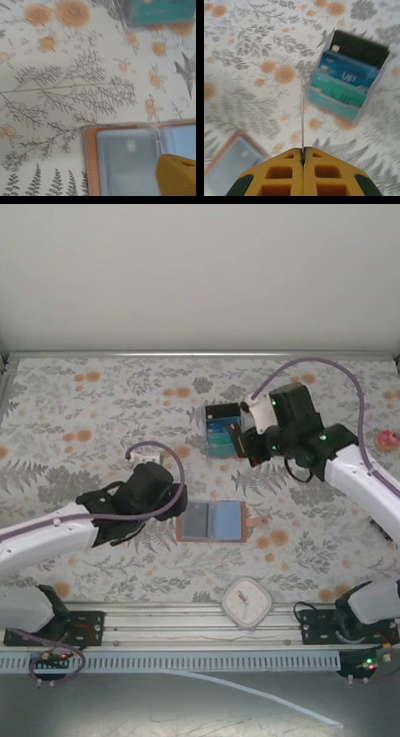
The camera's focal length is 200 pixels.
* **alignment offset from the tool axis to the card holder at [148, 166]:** 7.6 cm right; 8.2 cm down
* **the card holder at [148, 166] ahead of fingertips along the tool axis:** 7.9 cm
